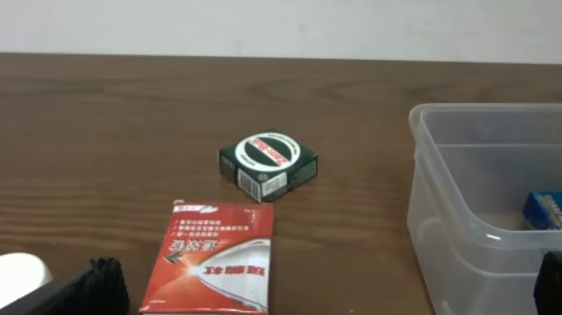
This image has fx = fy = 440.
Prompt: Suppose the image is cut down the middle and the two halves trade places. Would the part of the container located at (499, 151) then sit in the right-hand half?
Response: no

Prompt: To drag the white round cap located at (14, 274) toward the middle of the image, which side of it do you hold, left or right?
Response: right

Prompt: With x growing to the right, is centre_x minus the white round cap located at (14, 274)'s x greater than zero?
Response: yes

